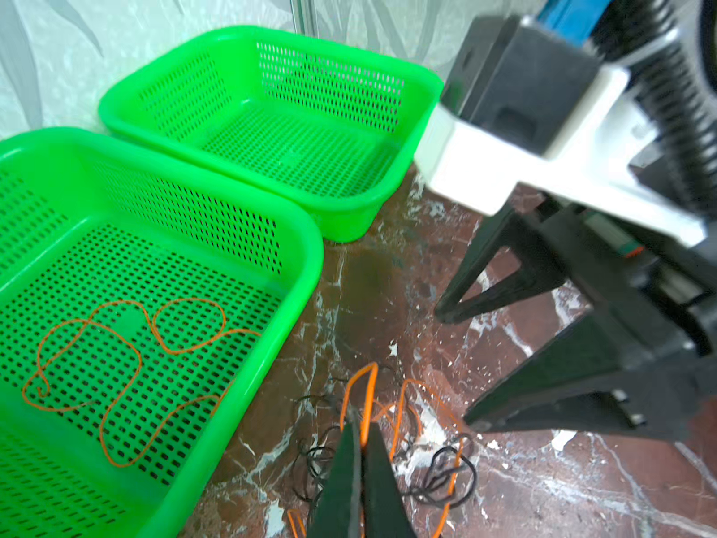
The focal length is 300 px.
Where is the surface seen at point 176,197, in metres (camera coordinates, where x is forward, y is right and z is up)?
(0.312, -0.186, 0.068)

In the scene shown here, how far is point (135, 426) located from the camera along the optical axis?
261 millimetres

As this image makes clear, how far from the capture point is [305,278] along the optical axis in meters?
0.225

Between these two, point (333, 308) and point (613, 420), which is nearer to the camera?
point (613, 420)

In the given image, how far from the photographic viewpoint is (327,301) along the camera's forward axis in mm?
325

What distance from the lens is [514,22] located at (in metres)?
0.066

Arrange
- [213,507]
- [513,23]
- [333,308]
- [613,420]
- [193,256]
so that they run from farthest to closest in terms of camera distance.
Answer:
[193,256]
[333,308]
[213,507]
[613,420]
[513,23]

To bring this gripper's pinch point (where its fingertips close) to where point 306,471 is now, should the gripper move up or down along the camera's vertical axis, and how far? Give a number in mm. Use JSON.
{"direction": "down", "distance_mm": 102}

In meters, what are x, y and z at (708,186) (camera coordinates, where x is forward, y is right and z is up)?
(0.087, 0.104, 0.023)

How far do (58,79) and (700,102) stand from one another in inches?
20.54

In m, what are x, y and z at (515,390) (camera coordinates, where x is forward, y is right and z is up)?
(0.122, 0.064, -0.046)

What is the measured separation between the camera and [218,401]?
26.7 centimetres

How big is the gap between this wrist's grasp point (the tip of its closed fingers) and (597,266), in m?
0.104

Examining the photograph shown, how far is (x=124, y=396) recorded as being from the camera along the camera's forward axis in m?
0.272

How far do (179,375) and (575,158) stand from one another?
1.057 feet

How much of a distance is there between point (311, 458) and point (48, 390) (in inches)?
9.59

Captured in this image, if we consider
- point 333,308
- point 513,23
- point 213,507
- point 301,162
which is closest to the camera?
point 513,23

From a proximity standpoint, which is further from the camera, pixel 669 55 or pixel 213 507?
pixel 213 507

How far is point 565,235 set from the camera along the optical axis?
0.128 m

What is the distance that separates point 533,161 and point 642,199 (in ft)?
0.137

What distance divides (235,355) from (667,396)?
0.294 meters

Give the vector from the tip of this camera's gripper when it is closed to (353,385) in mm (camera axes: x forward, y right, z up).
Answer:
(185, -5, -50)

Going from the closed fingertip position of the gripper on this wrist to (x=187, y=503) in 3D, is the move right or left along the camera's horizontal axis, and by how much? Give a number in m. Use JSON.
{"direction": "left", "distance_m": 0.090}

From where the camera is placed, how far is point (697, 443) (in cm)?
24.9

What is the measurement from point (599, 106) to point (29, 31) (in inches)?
19.45

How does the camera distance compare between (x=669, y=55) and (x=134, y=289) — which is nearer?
(x=669, y=55)

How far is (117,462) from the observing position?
0.808ft
